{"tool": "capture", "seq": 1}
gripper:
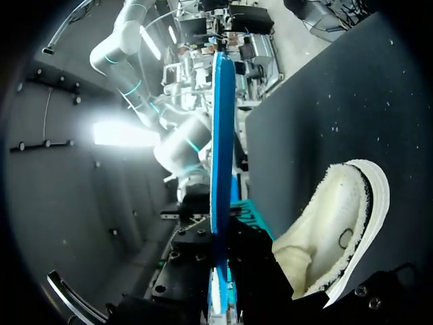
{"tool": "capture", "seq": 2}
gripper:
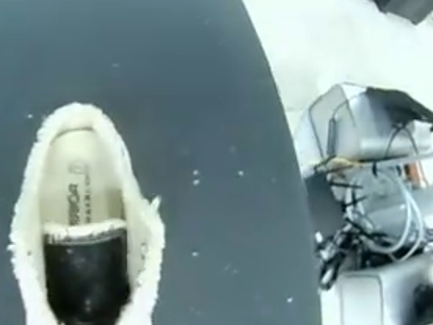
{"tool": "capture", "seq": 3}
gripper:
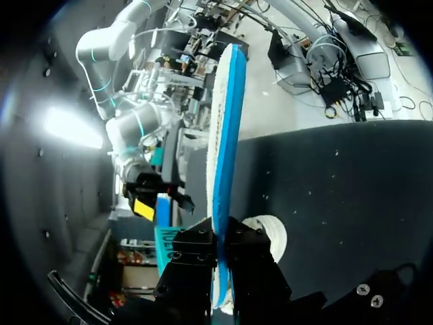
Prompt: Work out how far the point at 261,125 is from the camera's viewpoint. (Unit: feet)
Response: 4.3 ft.

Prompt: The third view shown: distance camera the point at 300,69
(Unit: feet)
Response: 1.9 ft.

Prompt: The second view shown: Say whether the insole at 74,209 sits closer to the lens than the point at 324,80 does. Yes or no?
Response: Yes.

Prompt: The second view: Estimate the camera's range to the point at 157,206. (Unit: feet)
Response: 0.9 ft.

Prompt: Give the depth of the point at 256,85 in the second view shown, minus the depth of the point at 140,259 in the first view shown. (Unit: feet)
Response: -7.6 ft.

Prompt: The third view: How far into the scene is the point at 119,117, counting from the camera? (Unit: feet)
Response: 1.0 ft.

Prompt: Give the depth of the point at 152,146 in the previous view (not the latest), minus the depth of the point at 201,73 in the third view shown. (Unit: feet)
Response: -5.3 ft.

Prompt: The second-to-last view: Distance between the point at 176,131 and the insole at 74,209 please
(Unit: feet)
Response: 0.4 ft.

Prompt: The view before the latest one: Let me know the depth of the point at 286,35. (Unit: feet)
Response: 4.6 ft.

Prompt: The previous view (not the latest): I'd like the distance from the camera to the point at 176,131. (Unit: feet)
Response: 1.0 ft.

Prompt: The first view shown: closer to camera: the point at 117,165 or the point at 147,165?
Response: The point at 117,165.

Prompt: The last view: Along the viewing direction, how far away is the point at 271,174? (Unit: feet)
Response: 0.8 ft.

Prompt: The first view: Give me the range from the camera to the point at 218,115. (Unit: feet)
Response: 0.2 ft.

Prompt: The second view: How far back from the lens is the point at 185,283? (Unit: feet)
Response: 0.9 ft.

